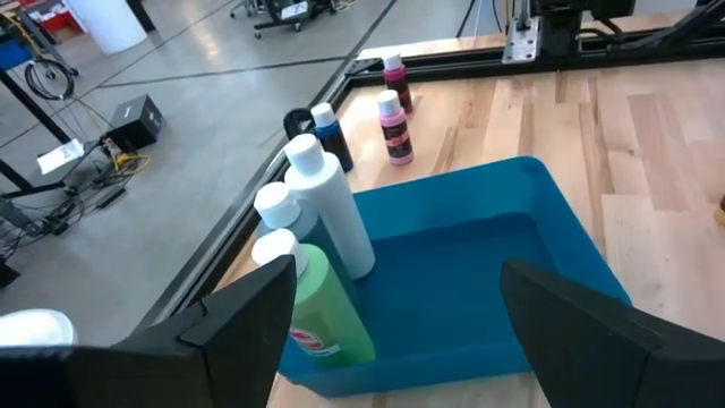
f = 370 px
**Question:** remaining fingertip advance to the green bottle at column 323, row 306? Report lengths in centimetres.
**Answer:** Approximately 10.2 centimetres.

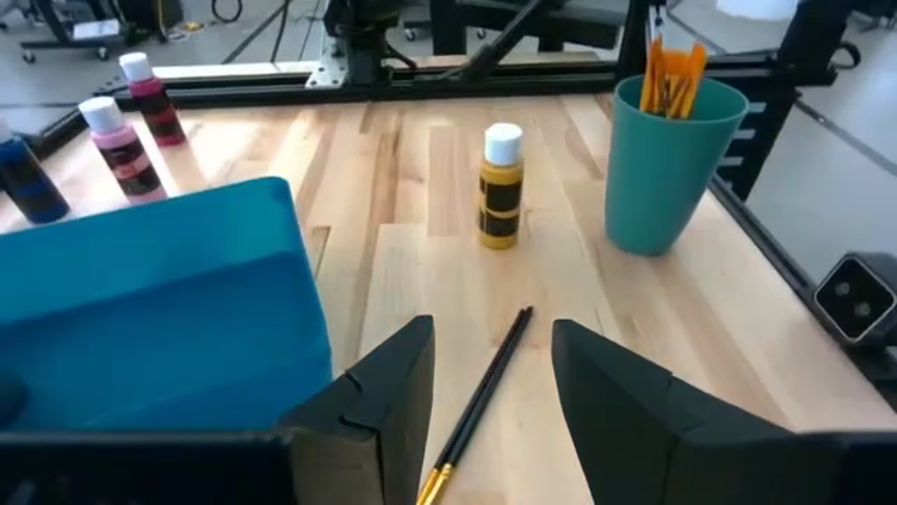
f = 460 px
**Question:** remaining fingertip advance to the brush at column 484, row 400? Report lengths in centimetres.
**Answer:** Approximately 12.9 centimetres.

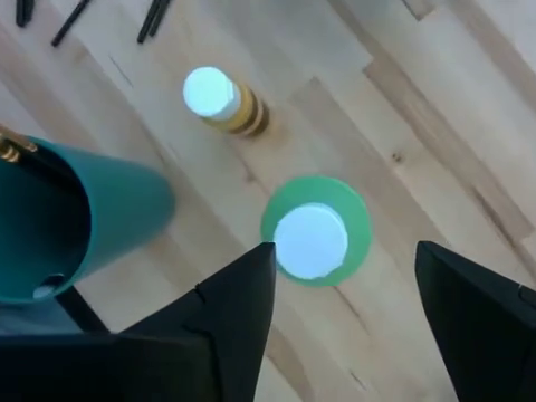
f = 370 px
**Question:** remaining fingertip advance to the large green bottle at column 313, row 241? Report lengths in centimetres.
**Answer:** Approximately 2.4 centimetres.

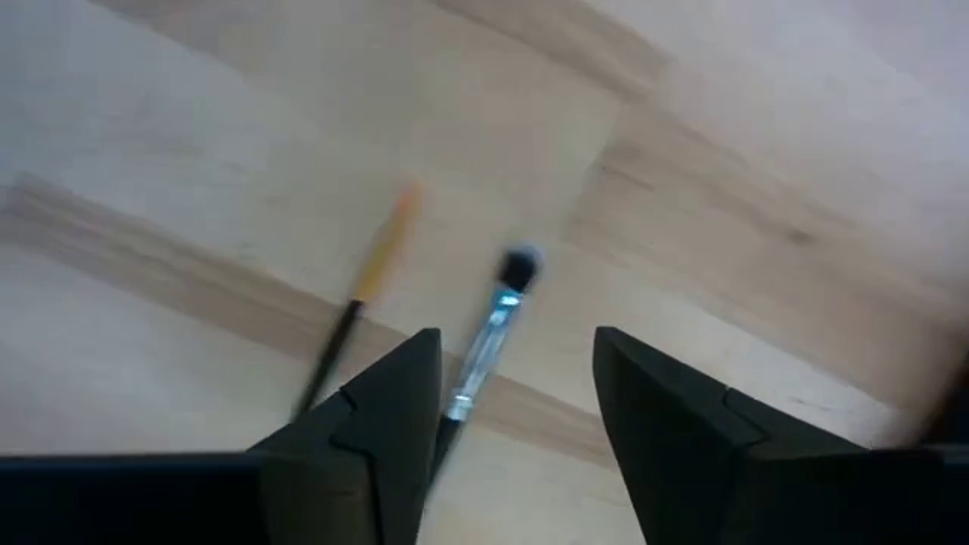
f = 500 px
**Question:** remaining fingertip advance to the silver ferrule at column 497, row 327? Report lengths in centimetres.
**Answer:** Approximately 3.3 centimetres.

